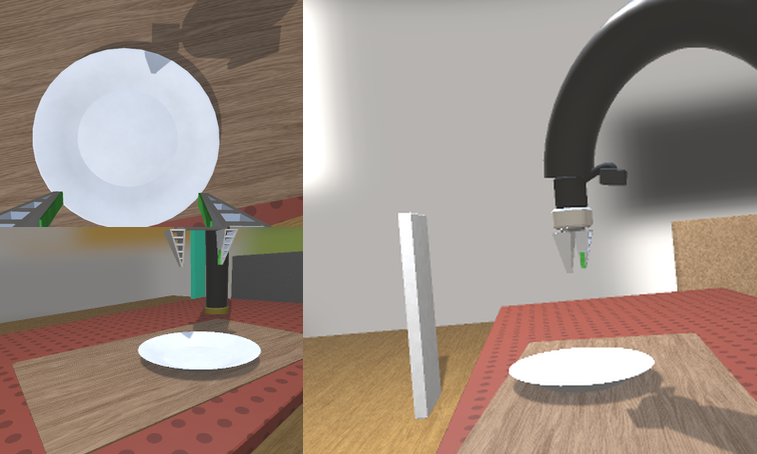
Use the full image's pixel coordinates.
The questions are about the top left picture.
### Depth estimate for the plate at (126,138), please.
approximately 0.306 metres

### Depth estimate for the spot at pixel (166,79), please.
approximately 0.284 metres

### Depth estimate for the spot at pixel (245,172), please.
approximately 0.319 metres

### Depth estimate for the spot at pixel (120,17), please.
approximately 0.286 metres

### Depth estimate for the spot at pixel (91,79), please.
approximately 0.284 metres

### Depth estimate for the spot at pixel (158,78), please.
approximately 0.285 metres

